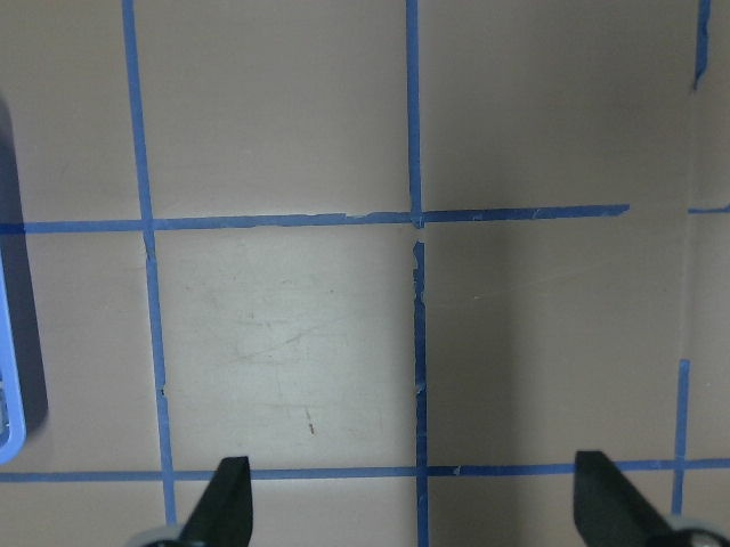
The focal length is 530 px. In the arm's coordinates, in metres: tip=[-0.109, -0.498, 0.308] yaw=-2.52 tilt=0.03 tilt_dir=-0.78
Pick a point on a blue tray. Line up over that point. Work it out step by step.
Blue tray: pixel (11, 401)
Going straight down, the gripper lands at: (386, 310)
Error right in the picture ≈ -0.331 m
Error up in the picture ≈ -0.073 m
Picture right, in the arm's axes = (cos(yaw), sin(yaw)) = (cos(-2.52), sin(-2.52)) = (-0.813, -0.582)
Picture up, in the arm's axes = (-sin(yaw), cos(yaw)) = (0.582, -0.813)
Move = error right × picture right + error up × picture up = -0.331 × (-0.813, -0.582) + (-0.073) × (0.582, -0.813) = (0.227, 0.252) m
Goal = tip + move = (-0.109, -0.498) + (0.227, 0.252) = (0.118, -0.246) m
Distance to move = √(0.227² + 0.252²) = 0.339 m
Already lined up (within 0.02 m)? 0.339 ≥ 0.02, so no
